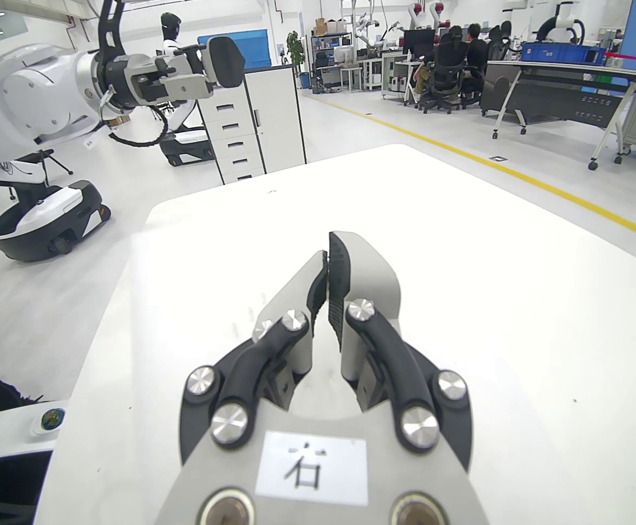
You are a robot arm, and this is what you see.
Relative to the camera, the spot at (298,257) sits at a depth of 34 centimeters.
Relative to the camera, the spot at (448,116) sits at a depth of 382 centimeters.
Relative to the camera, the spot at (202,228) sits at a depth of 45 centimeters.
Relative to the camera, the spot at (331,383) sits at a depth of 21 centimeters.
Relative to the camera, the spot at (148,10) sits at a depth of 474 centimeters.
